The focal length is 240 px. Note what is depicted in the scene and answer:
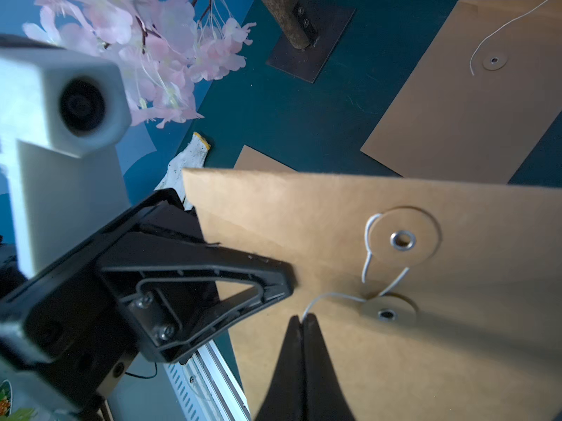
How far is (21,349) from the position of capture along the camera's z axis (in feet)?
0.30

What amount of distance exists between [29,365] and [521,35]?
0.49m

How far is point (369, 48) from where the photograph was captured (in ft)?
1.23

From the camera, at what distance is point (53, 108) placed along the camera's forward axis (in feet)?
0.27

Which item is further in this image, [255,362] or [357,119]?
[357,119]

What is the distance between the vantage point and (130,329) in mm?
121

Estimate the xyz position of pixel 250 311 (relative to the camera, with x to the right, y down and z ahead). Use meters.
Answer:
(-0.014, 0.044, 0.116)

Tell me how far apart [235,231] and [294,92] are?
1.359 ft

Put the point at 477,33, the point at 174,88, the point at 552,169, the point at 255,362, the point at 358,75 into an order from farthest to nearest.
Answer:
the point at 358,75, the point at 477,33, the point at 552,169, the point at 174,88, the point at 255,362

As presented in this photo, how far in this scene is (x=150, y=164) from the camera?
0.67 m

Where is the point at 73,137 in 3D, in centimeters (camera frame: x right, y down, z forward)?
(-7.4, -2.5, 8.9)

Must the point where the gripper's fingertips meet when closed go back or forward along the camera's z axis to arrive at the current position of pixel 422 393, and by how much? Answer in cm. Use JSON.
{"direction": "forward", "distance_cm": 2.7}

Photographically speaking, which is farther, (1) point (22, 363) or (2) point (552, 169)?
(2) point (552, 169)

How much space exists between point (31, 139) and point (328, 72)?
0.42m

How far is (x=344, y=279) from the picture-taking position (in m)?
0.10

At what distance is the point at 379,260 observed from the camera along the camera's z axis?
88 millimetres

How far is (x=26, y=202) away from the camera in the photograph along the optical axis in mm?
95

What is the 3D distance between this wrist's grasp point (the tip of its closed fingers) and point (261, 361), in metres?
0.07

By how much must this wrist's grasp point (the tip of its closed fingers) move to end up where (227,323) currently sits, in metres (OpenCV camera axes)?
(-0.034, 0.006, 0.024)

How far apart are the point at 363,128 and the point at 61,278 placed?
0.37 m

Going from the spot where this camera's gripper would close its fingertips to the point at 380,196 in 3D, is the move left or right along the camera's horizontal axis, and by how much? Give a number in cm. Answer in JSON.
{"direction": "right", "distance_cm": 2.6}

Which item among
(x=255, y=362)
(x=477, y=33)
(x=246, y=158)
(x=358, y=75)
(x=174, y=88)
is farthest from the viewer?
(x=246, y=158)

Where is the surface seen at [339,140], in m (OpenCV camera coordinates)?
(0.098, -0.108, 0.377)

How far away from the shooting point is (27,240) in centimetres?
10.0

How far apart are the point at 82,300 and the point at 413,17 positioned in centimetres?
48.8

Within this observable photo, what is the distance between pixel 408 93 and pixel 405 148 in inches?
3.20

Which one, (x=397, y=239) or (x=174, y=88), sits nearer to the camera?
(x=397, y=239)
